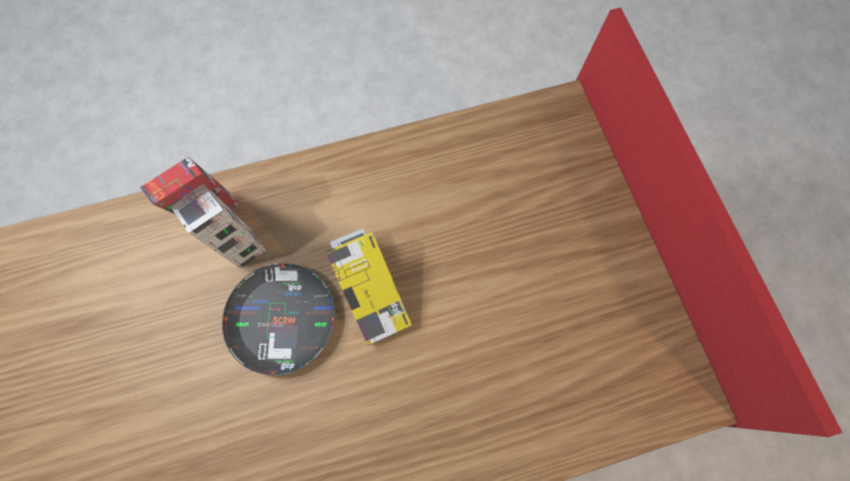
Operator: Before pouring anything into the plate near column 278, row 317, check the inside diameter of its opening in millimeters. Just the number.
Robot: 182
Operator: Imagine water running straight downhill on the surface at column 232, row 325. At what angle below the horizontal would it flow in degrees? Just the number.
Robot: 32
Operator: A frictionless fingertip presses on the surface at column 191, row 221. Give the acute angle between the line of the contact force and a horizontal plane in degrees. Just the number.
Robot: 89
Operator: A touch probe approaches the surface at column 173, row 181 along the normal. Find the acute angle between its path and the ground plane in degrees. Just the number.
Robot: 74
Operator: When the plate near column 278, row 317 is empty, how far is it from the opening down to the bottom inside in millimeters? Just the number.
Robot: 18
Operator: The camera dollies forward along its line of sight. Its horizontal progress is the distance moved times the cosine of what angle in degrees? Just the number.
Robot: 72
